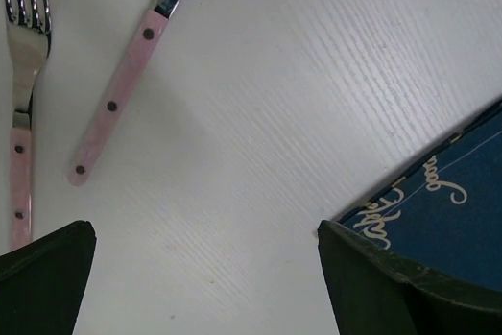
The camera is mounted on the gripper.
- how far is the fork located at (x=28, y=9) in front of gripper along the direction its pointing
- Counting only the direction the gripper points, the fork located at (x=28, y=9) is ahead of the jaw tips by 4.8in.
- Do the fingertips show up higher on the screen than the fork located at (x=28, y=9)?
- No.
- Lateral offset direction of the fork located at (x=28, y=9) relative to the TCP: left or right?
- The fork located at (x=28, y=9) lies to the gripper's left.
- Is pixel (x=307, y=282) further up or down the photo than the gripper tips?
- Pixel (x=307, y=282) is further down in the photo.
